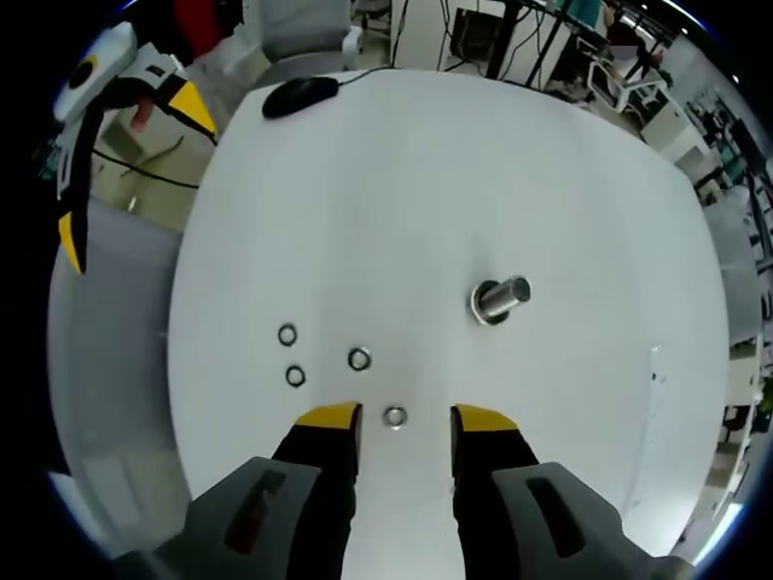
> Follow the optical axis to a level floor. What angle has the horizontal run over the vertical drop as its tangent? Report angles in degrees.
14 deg
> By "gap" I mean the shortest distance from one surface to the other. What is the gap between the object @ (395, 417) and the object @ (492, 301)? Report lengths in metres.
0.090 m
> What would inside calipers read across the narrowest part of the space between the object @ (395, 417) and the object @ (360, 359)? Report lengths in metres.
0.036 m
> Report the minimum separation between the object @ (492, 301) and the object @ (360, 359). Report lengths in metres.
0.086 m
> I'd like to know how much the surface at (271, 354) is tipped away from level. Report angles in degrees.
0 deg
